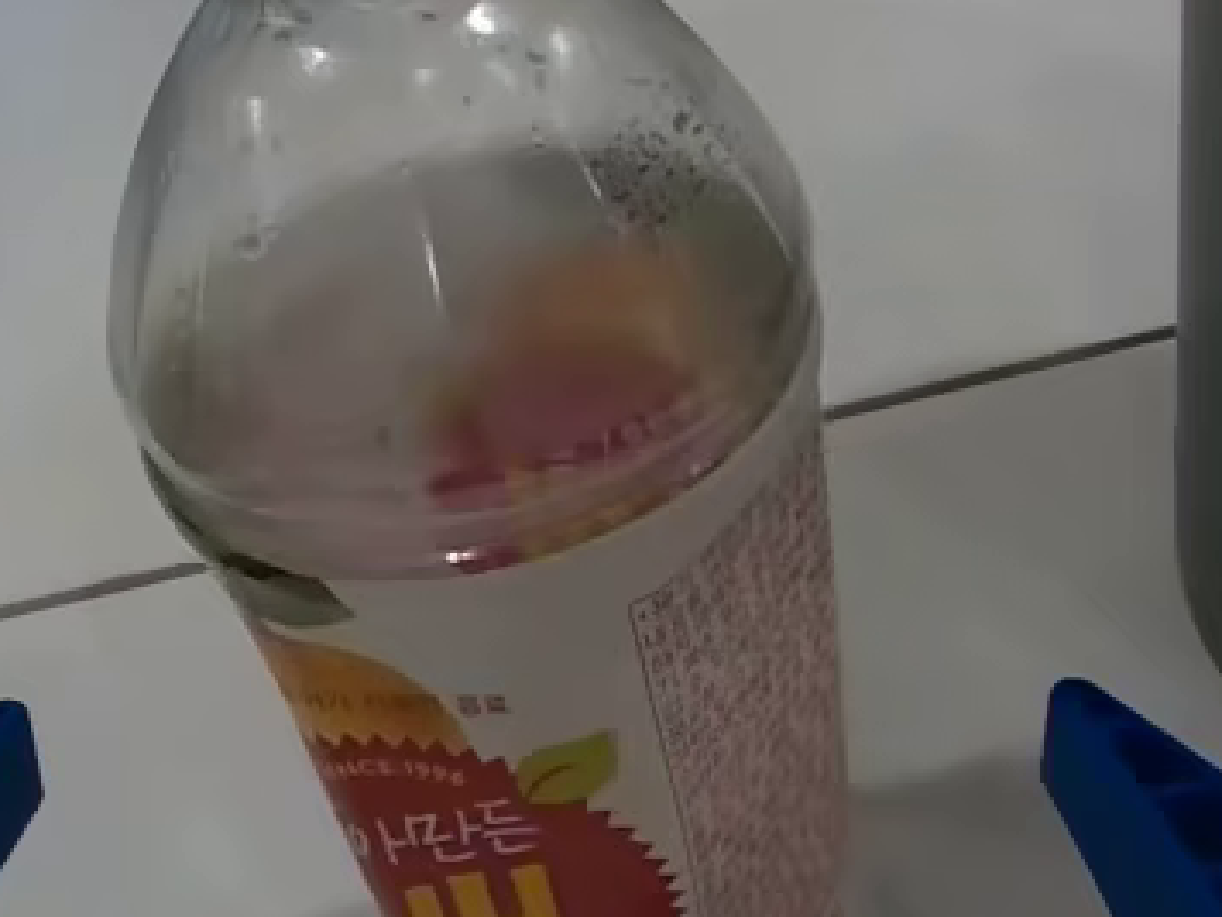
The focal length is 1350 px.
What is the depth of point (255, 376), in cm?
10.5
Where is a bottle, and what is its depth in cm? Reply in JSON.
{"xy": [489, 355], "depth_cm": 10.3}
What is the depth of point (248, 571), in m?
0.116
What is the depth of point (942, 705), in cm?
25.5
